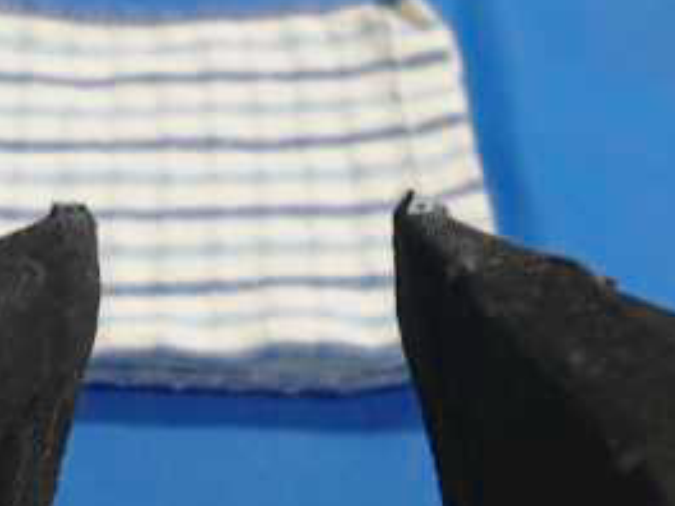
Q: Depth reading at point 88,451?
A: 37.8 centimetres
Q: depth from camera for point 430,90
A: 45.6 centimetres
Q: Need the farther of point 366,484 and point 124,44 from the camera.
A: Point 124,44
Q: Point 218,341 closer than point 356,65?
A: Yes
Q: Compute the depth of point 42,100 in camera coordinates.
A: 44.9 centimetres
